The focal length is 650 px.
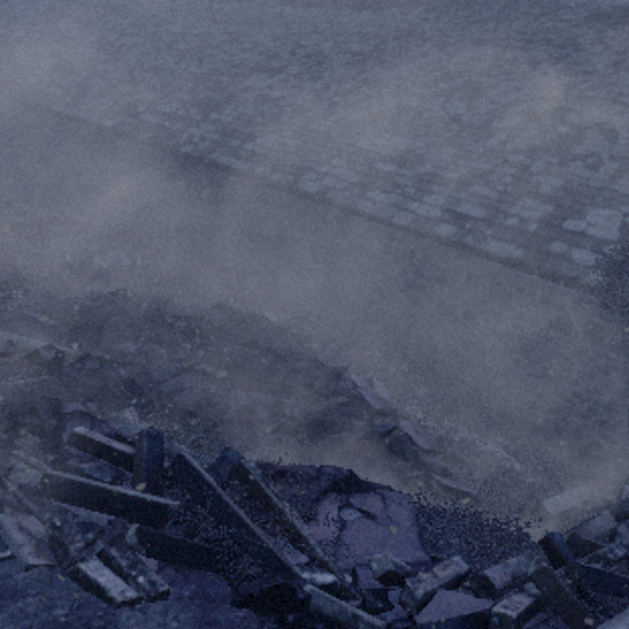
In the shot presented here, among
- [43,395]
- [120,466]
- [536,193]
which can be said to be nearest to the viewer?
[120,466]

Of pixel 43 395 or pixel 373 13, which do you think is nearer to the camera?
pixel 43 395

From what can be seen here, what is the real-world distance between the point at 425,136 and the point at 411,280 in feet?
12.0

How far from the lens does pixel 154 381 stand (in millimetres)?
9008

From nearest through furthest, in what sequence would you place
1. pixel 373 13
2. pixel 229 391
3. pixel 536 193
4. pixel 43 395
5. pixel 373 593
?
pixel 373 593 < pixel 43 395 < pixel 229 391 < pixel 536 193 < pixel 373 13

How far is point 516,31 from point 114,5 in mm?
20136

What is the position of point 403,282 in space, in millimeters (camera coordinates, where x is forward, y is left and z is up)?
(12458, -1773, 630)

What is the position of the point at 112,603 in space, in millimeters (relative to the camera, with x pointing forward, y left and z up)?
(5477, 1605, -2350)

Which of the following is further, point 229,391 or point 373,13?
point 373,13

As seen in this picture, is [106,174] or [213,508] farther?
[106,174]

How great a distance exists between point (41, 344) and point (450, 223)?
6926 mm

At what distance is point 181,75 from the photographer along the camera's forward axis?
69.7 feet

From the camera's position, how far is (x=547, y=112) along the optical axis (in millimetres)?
12972

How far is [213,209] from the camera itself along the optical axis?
55.2 feet

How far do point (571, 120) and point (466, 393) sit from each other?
594 centimetres

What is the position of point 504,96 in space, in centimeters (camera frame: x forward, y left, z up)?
(1393, -423, 482)

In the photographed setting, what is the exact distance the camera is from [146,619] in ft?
17.8

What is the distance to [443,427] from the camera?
990 cm

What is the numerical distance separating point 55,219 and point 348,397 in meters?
11.1

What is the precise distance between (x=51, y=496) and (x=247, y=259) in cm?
989

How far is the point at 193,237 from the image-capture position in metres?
17.5

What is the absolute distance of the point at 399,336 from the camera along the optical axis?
495 inches

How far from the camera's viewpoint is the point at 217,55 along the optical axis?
70.9 feet
